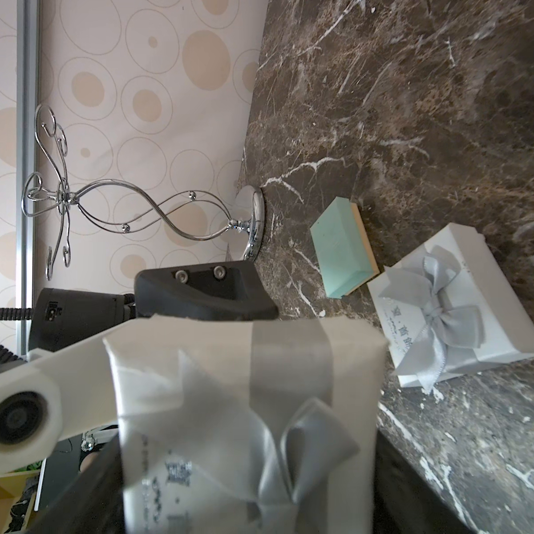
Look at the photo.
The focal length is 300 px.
Input: How much jaw opening does the teal box require? (in centimetres) Round it. Answer in a sentence.
Output: The true width of the teal box is 5 cm.
Input: how long the teal box is? (in centimetres) Round it. Answer in a sentence.
Output: End to end, the teal box spans about 8 cm.
Input: distance from camera to the grey bow at (267, 470)? (in centimetres) Round it. Answer in a sentence.
Output: Measured from the camera, the grey bow at (267, 470) is 7 cm away.
